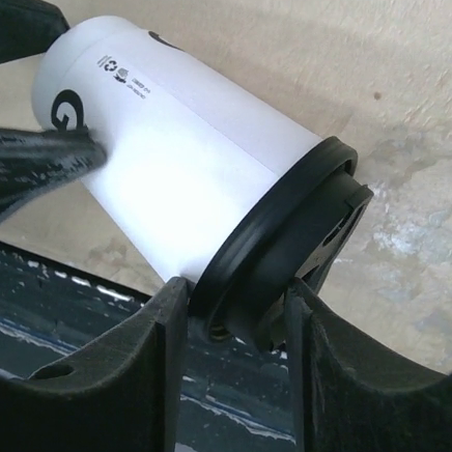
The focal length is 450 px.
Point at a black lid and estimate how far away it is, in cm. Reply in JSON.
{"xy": [282, 246], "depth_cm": 13.0}
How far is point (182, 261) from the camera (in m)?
0.14
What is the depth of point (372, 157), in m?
0.21
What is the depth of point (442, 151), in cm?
19.7
